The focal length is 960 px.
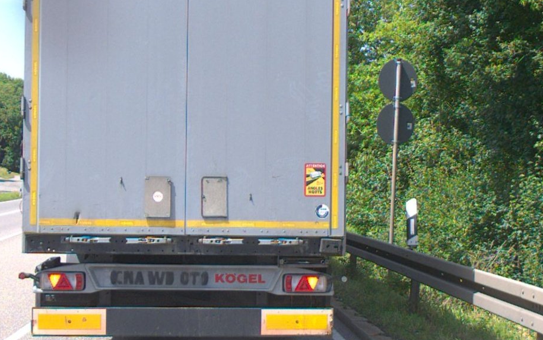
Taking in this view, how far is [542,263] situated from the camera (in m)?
12.7

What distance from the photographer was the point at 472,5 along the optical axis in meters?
14.8

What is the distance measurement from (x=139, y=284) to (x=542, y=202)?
7994 mm

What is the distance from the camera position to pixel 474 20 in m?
14.7

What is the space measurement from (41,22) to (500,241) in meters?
10.9

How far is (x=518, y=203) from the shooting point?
1485 cm

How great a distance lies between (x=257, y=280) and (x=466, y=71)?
32.8 feet

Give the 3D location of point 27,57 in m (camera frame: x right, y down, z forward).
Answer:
(-1.86, -0.82, 7.25)

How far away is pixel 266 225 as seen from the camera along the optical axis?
24.6 ft

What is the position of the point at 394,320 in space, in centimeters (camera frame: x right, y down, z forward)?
(130, 151, 1017)

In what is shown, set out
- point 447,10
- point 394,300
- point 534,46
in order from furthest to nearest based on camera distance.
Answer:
1. point 447,10
2. point 534,46
3. point 394,300

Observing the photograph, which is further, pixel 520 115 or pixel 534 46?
pixel 520 115

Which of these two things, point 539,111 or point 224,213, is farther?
point 539,111

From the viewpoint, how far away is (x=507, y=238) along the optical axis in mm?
15285

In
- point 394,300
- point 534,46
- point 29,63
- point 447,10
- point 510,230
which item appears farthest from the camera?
point 447,10

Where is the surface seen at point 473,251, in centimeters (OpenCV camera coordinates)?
(326, 126, 1567)

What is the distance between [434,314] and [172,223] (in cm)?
442

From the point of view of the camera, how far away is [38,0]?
7.36 m

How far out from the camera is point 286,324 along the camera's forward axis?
7585 millimetres

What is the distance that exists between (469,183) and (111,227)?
932 cm

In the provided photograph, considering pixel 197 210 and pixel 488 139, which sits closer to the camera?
pixel 197 210

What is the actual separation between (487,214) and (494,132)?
1.24 meters

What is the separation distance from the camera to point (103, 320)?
7.46m
